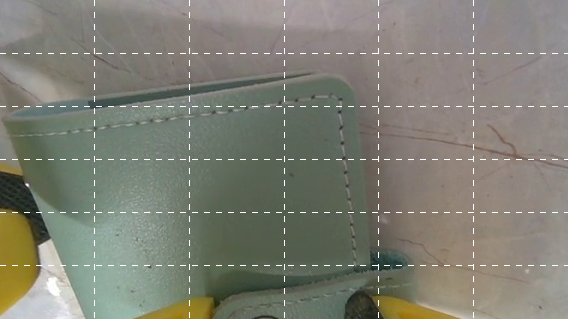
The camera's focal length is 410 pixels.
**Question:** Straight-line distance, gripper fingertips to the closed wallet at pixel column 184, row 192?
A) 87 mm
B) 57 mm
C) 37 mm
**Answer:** C

